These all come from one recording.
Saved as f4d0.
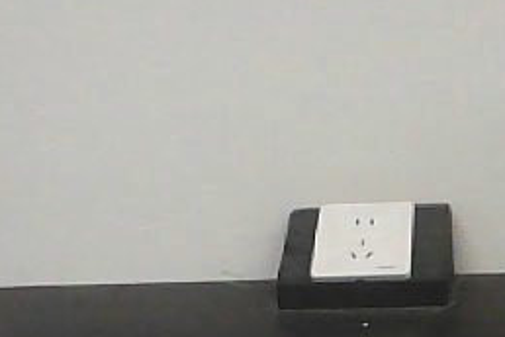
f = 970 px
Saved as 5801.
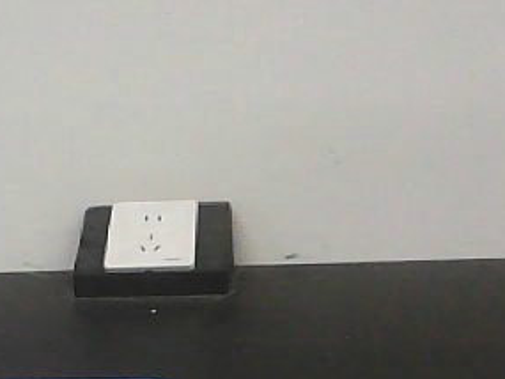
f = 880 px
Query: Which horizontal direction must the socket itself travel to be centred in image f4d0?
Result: left
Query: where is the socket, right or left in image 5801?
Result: left
